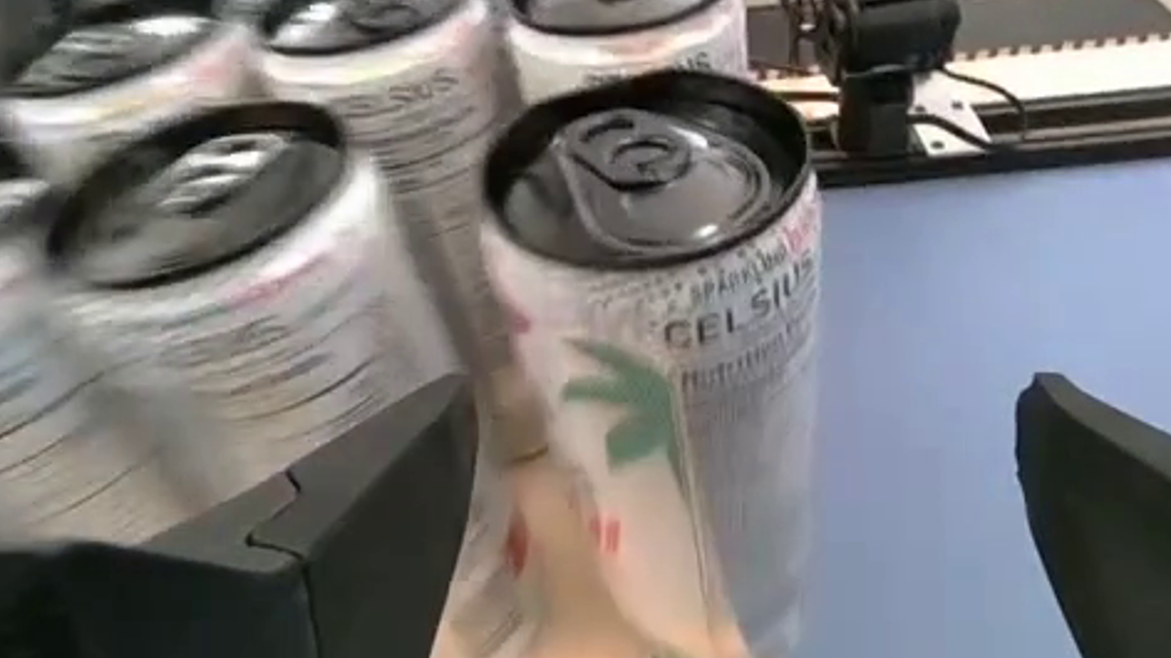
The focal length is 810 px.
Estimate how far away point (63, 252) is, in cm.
13.5
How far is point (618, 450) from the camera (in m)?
0.150
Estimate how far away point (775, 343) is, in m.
0.146
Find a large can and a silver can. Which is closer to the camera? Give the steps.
Large can: pixel (653, 224), depth ≈ 13.4 cm
Silver can: pixel (147, 63), depth ≈ 18.3 cm
Depths: 13.4 < 18.3
Closer: large can
